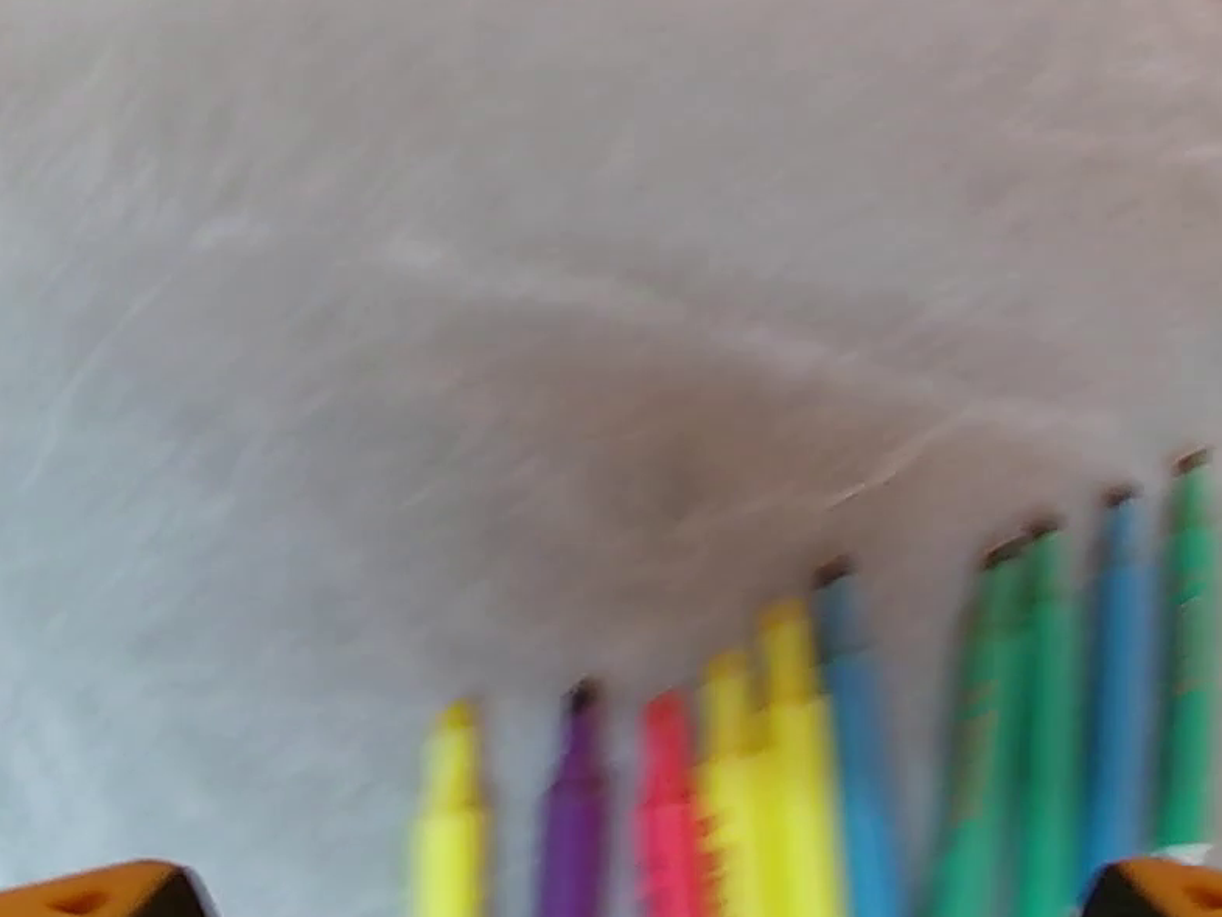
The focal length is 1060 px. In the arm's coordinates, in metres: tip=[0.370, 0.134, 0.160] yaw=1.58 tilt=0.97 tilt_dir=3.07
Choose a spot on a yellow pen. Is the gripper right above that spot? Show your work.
Yellow pen: pixel (446, 847)
Going straight down, the gripper lands at: (551, 906)
Error right in the image ≈ -0.024 m
Error up in the image ≈ 0.013 m
Image right, in the arm's axes = (cos(yaw), sin(yaw)) = (cos(1.58), sin(1.58)) = (-0.009, 1.000)
Image up, in the arm's axes = (-sin(yaw), cos(yaw)) = (-1.000, -0.009)
Move = error right × image right + error up × image up = -0.024 × (-0.009, 1.000) + 0.013 × (-1.000, -0.009) = (-0.013, -0.024) m
Goal = tip + move = (0.370, 0.134) + (-0.013, -0.024) = (0.357, 0.110) m
Length of the move = √((-0.013)² + (-0.024)²) = 0.027 m
Lined up (within 0.02 m)? 0.027 ≥ 0.02, so no
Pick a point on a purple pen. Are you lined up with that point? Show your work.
Purple pen: pixel (571, 819)
Going straight down, the gripper lands at: (551, 906)
Error right in the image ≈ 0.004 m
Error up in the image ≈ 0.020 m
Image right, in the arm's axes = (cos(yaw), sin(yaw)) = (cos(1.58), sin(1.58)) = (-0.009, 1.000)
Image up, in the arm's axes = (-sin(yaw), cos(yaw)) = (-1.000, -0.009)
Move = error right × image right + error up × image up = 0.004 × (-0.009, 1.000) + 0.020 × (-1.000, -0.009) = (-0.020, 0.004) m
Goal = tip + move = (0.370, 0.134) + (-0.020, 0.004) = (0.350, 0.138) m
Length of the move = √((-0.020)² + 0.004²) = 0.02040 m
Lined up (within 0.02 m)? 0.02040 ≥ 0.02, so no
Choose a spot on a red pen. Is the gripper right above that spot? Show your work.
Red pen: pixel (667, 826)
Going straight down, the gripper lands at: (551, 906)
Error right in the image ≈ 0.026 m
Error up in the image ≈ 0.019 m
Image right, in the arm's axes = (cos(yaw), sin(yaw)) = (cos(1.58), sin(1.58)) = (-0.009, 1.000)
Image up, in the arm's axes = (-sin(yaw), cos(yaw)) = (-1.000, -0.009)
Move = error right × image right + error up × image up = 0.026 × (-0.009, 1.000) + 0.019 × (-1.000, -0.009) = (-0.019, 0.026) m
Goal = tip + move = (0.370, 0.134) + (-0.019, 0.026) = (0.351, 0.160) m
Length of the move = √((-0.019)² + 0.026²) = 0.032 m
Lined up (within 0.02 m)? 0.032 ≥ 0.02, so no
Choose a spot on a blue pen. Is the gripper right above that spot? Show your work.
Blue pen: pixel (876, 886)
Going straight down, the gripper lands at: (551, 906)
Error right in the image ≈ 0.075 m
Error up in the image ≈ 0.001 m
Image right, in the arm's axes = (cos(yaw), sin(yaw)) = (cos(1.58), sin(1.58)) = (-0.009, 1.000)
Image up, in the arm's axes = (-sin(yaw), cos(yaw)) = (-1.000, -0.009)
Move = error right × image right + error up × image up = 0.075 × (-0.009, 1.000) + 0.001 × (-1.000, -0.009) = (-0.002, 0.075) m
Goal = tip + move = (0.370, 0.134) + (-0.002, 0.075) = (0.368, 0.209) m
Length of the move = √((-0.002)² + 0.075²) = 0.075 m
Lined up (within 0.02 m)? 0.075 ≥ 0.02, so no
